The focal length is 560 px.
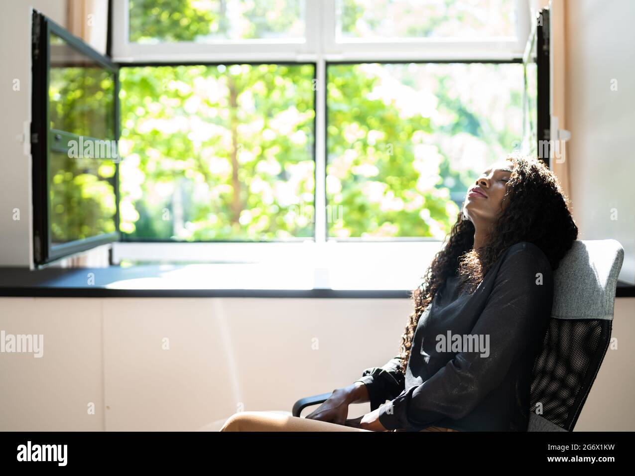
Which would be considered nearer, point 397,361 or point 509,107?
point 397,361

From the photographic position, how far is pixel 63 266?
9.03 ft

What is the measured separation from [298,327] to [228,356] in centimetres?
30

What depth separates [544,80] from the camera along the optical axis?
2.34m

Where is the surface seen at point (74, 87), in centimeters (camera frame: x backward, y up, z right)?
(-259, 70, -112)

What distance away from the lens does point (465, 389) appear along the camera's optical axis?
1316mm

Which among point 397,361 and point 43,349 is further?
point 43,349

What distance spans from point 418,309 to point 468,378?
1.27 ft

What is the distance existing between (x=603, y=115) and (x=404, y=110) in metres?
2.47

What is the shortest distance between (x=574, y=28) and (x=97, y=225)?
8.03ft

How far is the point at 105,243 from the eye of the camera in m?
2.83

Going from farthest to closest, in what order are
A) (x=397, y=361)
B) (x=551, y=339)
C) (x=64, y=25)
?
(x=64, y=25) > (x=397, y=361) > (x=551, y=339)

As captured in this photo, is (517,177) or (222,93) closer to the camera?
(517,177)

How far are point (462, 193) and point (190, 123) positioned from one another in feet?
7.50

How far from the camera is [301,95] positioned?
4187 millimetres

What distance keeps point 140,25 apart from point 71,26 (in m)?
0.42

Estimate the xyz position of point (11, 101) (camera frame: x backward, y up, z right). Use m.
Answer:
(-2.76, 0.67, -1.51)

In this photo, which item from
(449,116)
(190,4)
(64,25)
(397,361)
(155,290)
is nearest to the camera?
(397,361)

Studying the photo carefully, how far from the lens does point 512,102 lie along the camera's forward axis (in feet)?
11.3

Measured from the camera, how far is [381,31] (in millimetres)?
3161

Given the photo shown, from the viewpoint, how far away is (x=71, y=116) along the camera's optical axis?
2.56m

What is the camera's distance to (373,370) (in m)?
1.66
